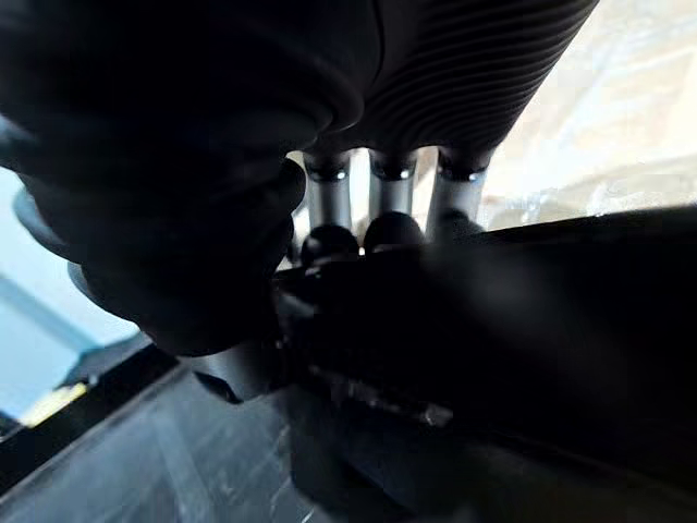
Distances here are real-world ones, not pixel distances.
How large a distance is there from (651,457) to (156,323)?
0.270ft

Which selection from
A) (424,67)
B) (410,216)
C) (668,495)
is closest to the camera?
(668,495)

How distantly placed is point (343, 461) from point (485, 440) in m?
0.035

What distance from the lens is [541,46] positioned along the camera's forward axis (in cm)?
6.0

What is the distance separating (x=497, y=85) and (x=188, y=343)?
0.280 feet

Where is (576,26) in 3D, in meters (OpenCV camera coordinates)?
(0.045, -0.047, 0.062)

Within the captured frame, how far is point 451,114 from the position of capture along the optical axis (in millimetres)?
74

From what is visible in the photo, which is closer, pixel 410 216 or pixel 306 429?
pixel 306 429

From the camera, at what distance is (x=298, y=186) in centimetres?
6.7

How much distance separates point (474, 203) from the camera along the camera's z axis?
0.120 meters

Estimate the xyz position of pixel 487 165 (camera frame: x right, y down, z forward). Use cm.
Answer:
(4.8, -3.6, 10.7)

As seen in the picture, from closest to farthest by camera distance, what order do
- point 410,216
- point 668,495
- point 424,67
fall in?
point 668,495
point 424,67
point 410,216

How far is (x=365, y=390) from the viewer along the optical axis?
0.234 ft

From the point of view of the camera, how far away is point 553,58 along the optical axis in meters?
0.065

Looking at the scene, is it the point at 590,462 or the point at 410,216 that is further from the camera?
the point at 410,216

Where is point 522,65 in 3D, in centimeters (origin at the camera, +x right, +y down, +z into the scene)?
(3.5, -4.0, 6.3)

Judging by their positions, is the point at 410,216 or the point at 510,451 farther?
the point at 410,216

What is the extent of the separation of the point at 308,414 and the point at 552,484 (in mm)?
52

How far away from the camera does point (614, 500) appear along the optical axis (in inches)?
1.66

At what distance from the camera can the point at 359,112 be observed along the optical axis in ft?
0.205

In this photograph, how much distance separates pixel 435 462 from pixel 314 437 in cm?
3.3

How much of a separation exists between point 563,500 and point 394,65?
0.246 ft

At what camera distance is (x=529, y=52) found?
61mm
